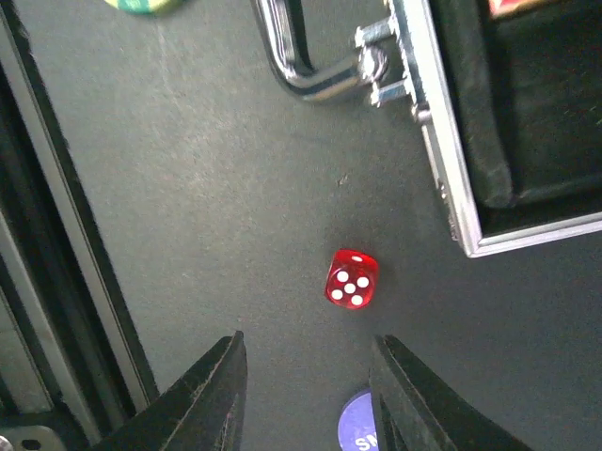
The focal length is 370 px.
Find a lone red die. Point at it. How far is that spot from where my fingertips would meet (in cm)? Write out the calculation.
Where the fingertips would meet: pixel (307, 354), depth ≈ 9.6 cm
Lone red die: pixel (352, 279), depth ≈ 12.2 cm
Ahead = object depth - fingertip depth = 12.2 - 9.6 = 2.6 cm
Right of the fingertips ≈ 1.5 cm
Down from the fingertips ≈ -1.6 cm
Straight-line distance = √(ahead² + right² + down²) = √(2.6² + 1.5² + (-1.6)²) = 3.4 cm
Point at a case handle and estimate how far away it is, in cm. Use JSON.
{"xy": [301, 66], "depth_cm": 11.5}
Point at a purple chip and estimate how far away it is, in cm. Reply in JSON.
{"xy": [362, 427], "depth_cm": 15.2}
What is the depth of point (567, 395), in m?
0.138
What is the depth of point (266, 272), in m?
0.144
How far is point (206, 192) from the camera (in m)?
0.139
